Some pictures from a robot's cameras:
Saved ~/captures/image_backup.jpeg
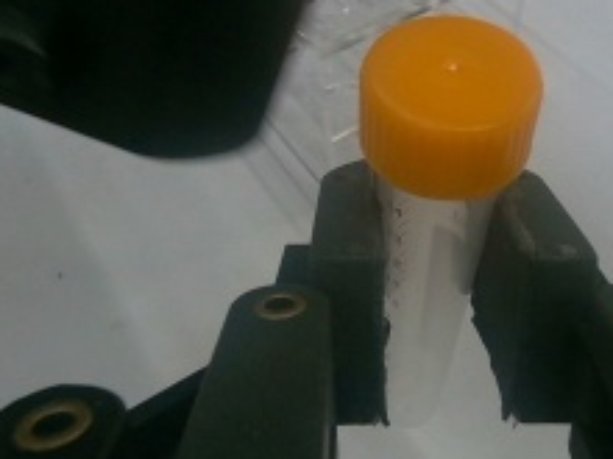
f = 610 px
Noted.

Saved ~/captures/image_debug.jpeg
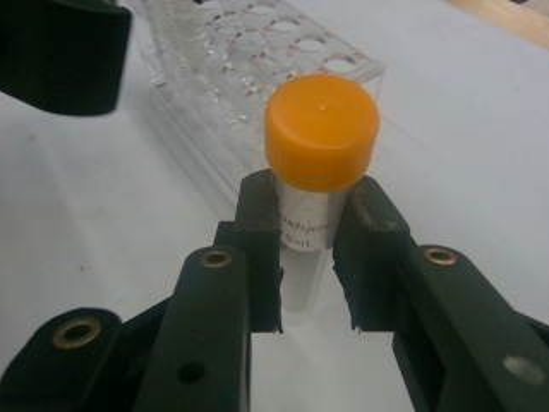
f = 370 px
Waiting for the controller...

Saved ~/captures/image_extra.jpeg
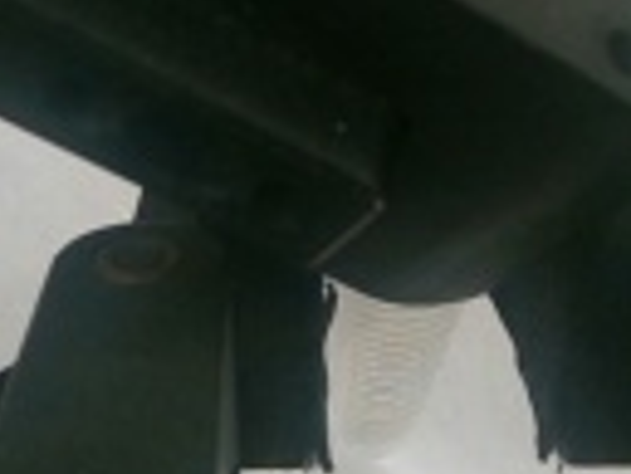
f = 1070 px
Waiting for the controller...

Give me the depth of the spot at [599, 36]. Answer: roughly 0.06 meters
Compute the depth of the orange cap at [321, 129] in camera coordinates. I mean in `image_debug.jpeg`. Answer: roughly 0.07 meters
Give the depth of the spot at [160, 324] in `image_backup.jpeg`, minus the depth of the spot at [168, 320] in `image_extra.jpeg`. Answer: 0.14 meters
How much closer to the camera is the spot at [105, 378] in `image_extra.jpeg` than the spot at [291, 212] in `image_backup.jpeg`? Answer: 0.16 meters
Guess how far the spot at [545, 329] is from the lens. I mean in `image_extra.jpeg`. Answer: roughly 0.08 meters
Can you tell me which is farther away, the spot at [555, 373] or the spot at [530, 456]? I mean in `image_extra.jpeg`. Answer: the spot at [530, 456]
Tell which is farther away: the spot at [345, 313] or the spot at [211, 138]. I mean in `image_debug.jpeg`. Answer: the spot at [211, 138]
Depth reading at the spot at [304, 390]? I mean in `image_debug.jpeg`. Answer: roughly 0.16 meters
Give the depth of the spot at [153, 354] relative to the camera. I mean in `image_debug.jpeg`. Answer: roughly 0.05 meters
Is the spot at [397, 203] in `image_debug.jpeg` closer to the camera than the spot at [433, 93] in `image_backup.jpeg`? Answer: nope
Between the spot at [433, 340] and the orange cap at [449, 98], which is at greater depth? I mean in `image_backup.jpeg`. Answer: the spot at [433, 340]
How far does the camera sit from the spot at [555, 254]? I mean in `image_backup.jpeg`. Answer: roughly 0.07 meters
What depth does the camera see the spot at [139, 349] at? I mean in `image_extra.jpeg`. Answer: roughly 0.07 meters
